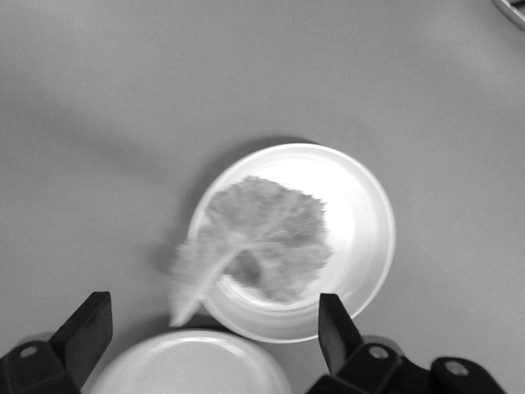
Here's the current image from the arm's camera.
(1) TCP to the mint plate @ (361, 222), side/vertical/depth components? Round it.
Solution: Right 5 inches; up 0 inches; forward 7 inches.
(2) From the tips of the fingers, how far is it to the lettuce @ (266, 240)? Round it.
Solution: About 7 inches.
